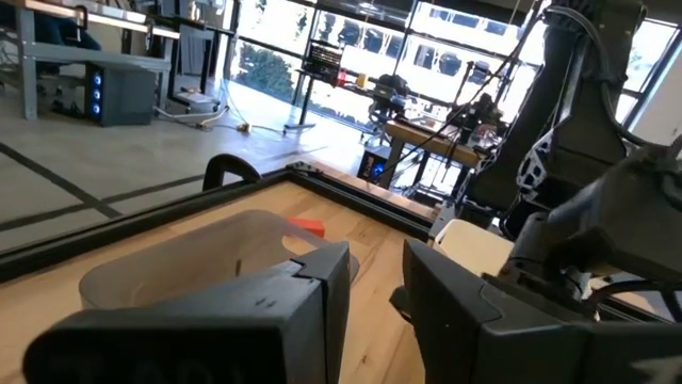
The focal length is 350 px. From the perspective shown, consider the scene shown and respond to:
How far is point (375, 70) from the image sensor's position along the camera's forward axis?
366.7 cm

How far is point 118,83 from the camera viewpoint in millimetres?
2617

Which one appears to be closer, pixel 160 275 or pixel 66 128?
pixel 160 275

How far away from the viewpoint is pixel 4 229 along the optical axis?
1.416 m

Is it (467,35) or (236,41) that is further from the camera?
(236,41)

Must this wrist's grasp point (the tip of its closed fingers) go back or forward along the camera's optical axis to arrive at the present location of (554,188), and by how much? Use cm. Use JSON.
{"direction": "forward", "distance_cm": 17.4}

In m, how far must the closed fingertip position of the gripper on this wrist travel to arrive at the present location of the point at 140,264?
0.237

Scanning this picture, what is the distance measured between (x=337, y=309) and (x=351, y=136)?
3899 mm

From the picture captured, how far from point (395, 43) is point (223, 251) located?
3.649m

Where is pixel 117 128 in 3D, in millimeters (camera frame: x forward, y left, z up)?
(2762, 1835, 536)

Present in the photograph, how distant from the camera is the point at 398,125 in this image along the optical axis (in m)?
1.856

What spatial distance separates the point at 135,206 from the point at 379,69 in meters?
2.730

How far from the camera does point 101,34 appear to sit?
2.856 metres

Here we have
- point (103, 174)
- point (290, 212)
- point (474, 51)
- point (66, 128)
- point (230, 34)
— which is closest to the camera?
point (290, 212)

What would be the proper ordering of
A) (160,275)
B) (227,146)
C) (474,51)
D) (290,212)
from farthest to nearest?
(474,51) → (227,146) → (290,212) → (160,275)

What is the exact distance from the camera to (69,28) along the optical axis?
2368mm

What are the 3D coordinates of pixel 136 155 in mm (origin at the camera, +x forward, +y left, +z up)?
(2417, 1467, 280)

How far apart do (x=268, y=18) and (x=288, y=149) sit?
1.613 m

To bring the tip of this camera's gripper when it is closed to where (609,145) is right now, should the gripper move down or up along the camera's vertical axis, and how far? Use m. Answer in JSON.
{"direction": "up", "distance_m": 0.060}

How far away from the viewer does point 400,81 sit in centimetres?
340.8

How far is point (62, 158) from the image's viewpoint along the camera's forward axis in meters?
2.070

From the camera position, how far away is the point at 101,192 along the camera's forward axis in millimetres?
1865

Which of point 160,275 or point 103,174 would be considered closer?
point 160,275

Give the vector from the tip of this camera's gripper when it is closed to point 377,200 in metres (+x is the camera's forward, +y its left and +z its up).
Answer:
(0.579, -0.056, 0.009)

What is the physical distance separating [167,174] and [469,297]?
8.295ft

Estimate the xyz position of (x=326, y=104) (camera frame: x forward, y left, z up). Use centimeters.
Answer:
(393.9, 20.5, 103.6)

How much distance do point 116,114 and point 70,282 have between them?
294.0 cm
